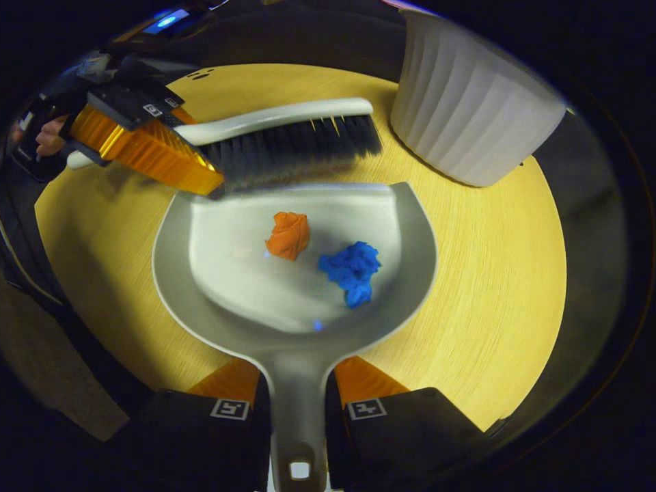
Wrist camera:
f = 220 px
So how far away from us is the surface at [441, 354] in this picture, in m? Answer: 0.158
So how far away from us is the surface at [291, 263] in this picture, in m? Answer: 0.179
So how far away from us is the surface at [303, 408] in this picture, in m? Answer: 0.077
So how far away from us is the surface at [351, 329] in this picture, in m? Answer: 0.150
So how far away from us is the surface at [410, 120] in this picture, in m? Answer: 0.206
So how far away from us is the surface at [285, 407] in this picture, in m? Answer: 0.077
